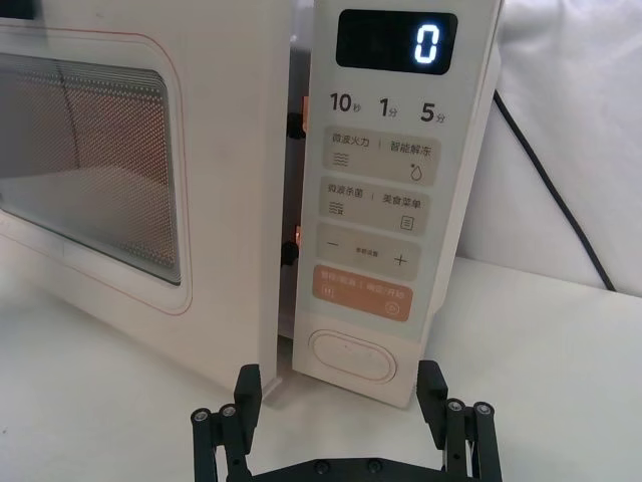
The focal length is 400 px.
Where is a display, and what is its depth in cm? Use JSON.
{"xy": [413, 42], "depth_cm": 17.4}
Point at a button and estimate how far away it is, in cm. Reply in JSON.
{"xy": [346, 353], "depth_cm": 25.2}
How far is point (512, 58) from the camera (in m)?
0.411
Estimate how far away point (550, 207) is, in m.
0.452
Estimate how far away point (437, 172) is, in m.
0.189
